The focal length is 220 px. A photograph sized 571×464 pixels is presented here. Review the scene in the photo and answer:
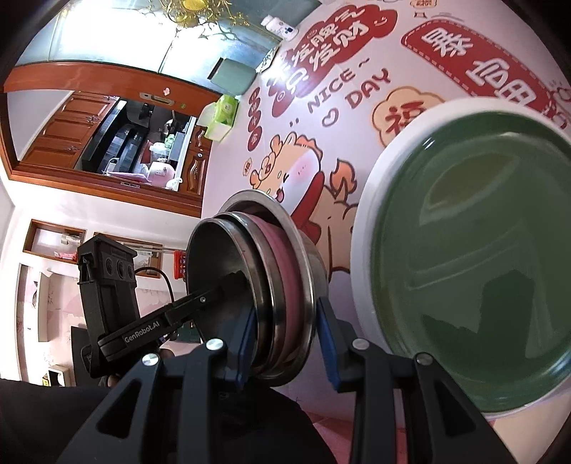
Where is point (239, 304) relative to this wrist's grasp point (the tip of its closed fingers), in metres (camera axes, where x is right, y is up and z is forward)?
(-0.041, -0.014, 0.051)

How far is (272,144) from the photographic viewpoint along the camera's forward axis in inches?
13.84

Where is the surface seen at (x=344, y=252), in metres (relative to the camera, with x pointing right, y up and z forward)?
(0.055, -0.006, 0.202)

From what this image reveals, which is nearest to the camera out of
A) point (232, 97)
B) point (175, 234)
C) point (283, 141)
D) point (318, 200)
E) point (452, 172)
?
point (452, 172)

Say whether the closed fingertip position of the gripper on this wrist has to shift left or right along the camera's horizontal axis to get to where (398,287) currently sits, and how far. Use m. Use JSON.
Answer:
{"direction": "right", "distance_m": 0.075}

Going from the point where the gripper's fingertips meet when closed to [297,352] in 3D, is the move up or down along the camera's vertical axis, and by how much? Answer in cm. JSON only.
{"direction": "down", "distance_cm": 2.6}

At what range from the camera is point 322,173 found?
243 mm

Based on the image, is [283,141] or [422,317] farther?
[283,141]

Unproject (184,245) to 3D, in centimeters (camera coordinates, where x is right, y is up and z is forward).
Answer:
(-82.3, 0.8, 163.0)

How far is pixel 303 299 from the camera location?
0.11 metres

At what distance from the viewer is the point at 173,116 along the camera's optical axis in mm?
1658

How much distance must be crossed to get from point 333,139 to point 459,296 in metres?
0.21

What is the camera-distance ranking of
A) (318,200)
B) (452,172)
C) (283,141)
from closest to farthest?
(452,172) < (318,200) < (283,141)

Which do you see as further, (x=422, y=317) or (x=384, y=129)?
(x=384, y=129)

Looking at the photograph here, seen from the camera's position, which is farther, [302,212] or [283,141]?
[283,141]

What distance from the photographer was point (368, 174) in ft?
0.63

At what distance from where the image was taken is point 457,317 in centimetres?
11.1

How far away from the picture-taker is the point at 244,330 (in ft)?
0.29

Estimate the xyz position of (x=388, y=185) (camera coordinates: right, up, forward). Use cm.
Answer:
(7.4, 4.3, 14.1)

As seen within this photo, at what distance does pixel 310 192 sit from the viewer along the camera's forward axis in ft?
0.83

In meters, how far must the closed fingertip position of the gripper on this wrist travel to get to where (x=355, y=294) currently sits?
0.07

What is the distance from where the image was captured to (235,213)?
13.3 centimetres

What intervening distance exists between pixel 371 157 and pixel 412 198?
8.2 cm

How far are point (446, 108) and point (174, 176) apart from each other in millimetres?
1649

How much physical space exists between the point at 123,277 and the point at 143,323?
0.305 ft

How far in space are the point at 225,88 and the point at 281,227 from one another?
67.8 centimetres

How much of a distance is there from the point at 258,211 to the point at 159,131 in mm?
2408
